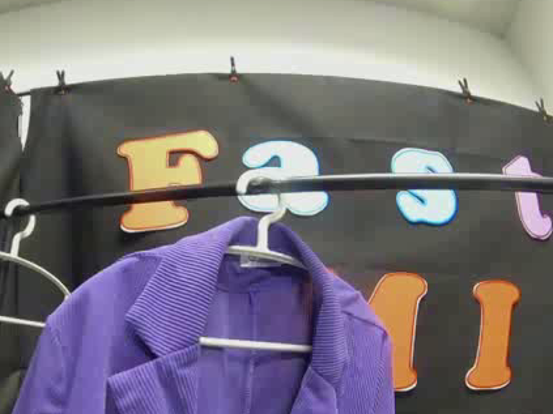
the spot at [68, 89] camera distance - 105.5 cm
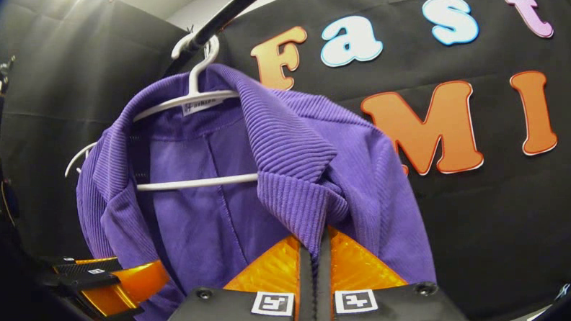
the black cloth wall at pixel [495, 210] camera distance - 49.8 cm
